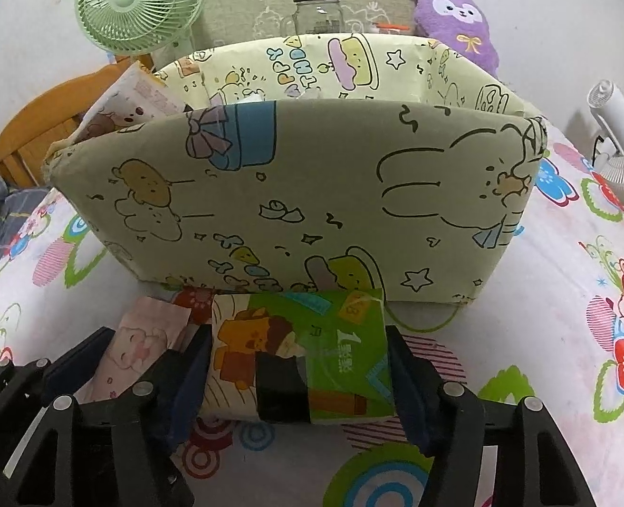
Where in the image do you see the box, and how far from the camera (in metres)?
(301, 196), 0.091 metres

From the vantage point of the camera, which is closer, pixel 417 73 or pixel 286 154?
pixel 286 154

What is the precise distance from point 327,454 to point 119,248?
134mm

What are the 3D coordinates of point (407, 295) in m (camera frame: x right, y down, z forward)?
(0.044, 0.019, 0.127)

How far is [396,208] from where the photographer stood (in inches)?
3.48

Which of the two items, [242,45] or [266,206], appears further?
[242,45]

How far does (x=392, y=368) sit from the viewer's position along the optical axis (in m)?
0.094

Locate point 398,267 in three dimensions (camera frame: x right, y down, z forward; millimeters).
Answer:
(34, 6, 113)

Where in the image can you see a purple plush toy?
(457, 21)

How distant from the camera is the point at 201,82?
0.193m

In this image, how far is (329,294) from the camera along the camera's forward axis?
114 mm

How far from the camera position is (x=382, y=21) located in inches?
16.37

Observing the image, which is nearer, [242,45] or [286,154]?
[286,154]

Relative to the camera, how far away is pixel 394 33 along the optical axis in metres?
0.361

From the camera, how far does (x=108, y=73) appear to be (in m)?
0.450

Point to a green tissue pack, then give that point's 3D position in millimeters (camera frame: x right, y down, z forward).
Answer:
(301, 358), at (-4, 37, 98)

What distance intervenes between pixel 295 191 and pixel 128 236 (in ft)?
0.273

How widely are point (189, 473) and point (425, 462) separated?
9.9 cm

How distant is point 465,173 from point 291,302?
7.7 centimetres

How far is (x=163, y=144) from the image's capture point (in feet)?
0.249
